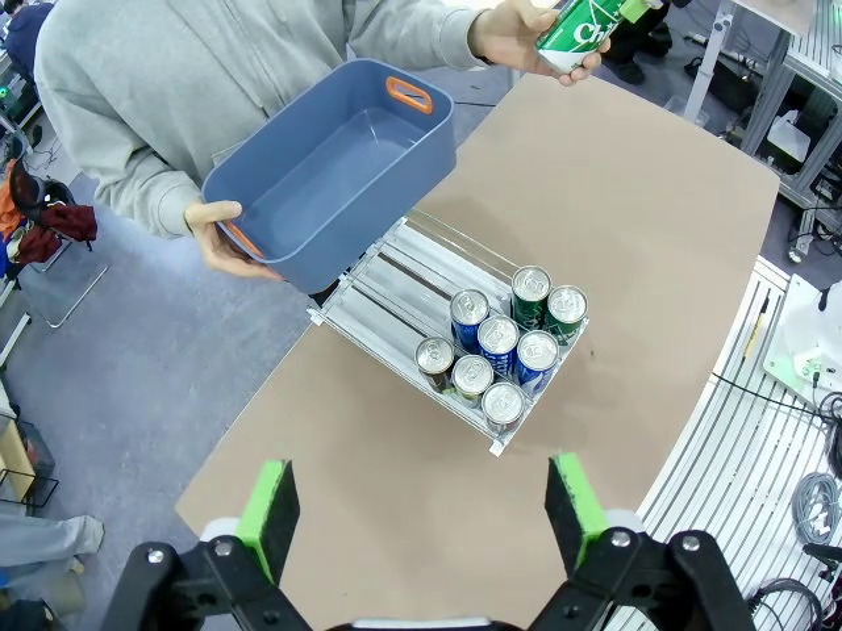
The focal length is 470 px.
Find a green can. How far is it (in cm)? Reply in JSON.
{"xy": [569, 301], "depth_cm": 58.5}
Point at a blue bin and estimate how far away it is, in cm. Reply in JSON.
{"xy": [346, 158], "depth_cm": 61.0}
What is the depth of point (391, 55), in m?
0.622
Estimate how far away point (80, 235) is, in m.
1.882
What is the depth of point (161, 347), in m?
1.861
